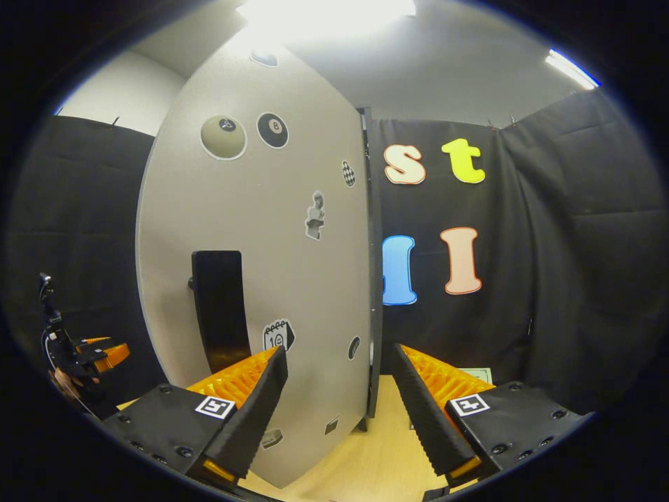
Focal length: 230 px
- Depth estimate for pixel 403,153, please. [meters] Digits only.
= 0.90
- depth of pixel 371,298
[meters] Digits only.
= 0.39
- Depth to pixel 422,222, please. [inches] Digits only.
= 33
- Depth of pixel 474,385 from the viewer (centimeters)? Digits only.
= 7
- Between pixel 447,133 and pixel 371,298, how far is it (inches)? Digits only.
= 41
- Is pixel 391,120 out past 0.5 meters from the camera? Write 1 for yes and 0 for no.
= 1
